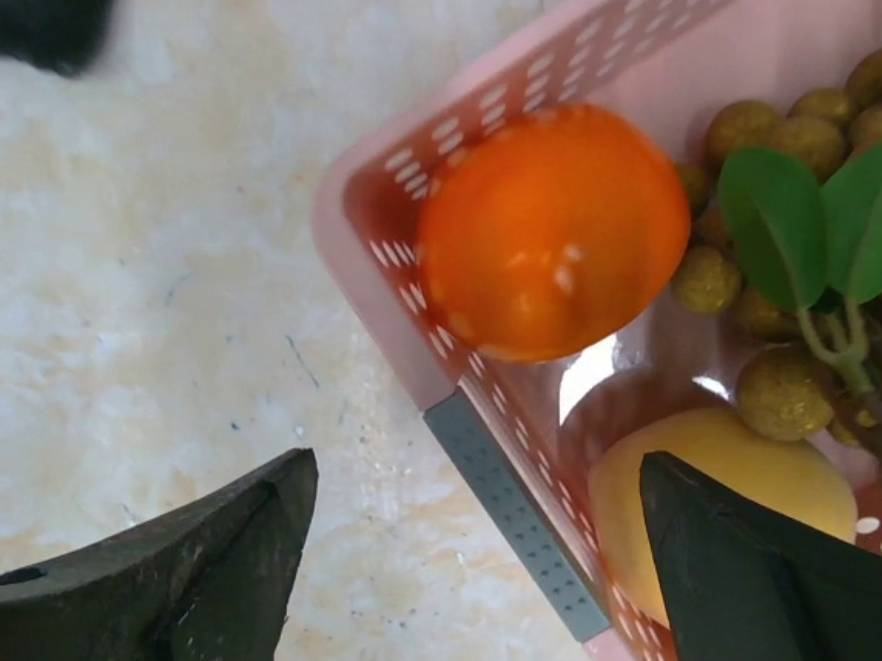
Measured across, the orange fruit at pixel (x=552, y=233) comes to 0.076 m.
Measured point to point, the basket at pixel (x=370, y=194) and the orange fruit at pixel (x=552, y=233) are 0.050 m apart.
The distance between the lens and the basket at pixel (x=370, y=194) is 0.159 m.
